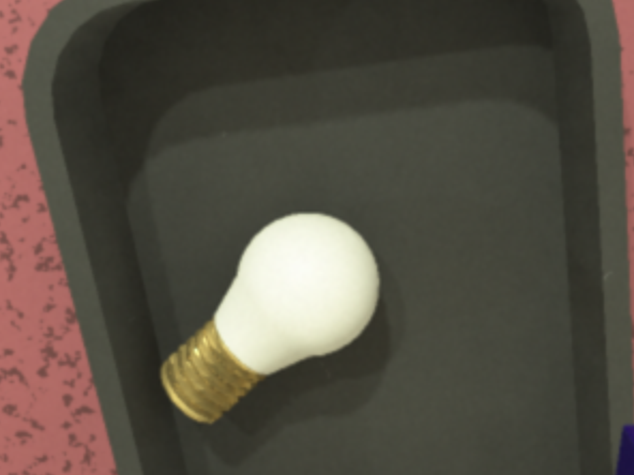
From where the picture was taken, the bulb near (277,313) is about 14.9 cm away.
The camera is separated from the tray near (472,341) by 18.0 cm.
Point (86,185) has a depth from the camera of 15.1 cm.
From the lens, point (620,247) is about 14.3 cm away.
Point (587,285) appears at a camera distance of 15.7 cm.
